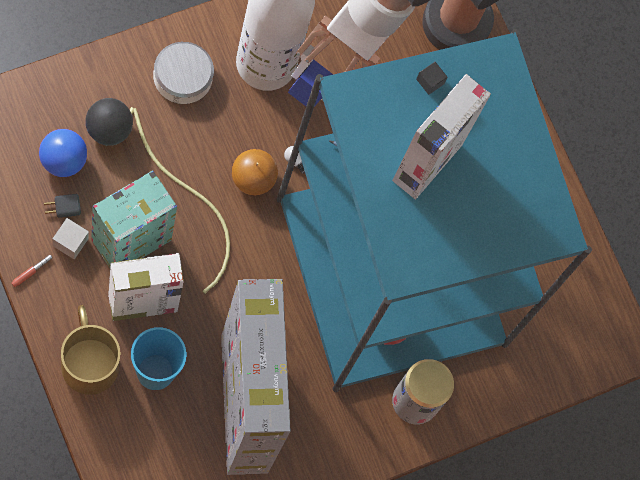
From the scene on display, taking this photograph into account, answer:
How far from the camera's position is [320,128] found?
291.1 centimetres

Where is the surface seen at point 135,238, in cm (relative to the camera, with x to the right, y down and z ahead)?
(-24.6, -0.2, 270.2)

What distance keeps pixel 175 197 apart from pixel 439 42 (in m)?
0.45

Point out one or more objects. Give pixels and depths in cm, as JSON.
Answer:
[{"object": "box", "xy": [145, 287], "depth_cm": 265.0}, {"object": "can", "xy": [423, 391], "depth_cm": 269.1}]

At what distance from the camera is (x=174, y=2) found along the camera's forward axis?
3.67m

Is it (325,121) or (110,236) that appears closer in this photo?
(110,236)

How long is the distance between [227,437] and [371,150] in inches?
21.02

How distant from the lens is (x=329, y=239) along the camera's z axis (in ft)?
8.54

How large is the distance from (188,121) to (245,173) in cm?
13.4

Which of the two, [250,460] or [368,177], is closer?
[368,177]

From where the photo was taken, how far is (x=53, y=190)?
2837mm

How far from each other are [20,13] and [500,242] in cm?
150.9

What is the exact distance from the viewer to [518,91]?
244.2 centimetres

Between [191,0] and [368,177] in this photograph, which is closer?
[368,177]

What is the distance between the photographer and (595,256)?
9.529 ft

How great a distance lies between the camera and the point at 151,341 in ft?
8.95

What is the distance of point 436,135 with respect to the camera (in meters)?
2.22

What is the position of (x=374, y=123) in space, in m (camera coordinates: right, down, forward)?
(0.065, -0.139, 2.408)
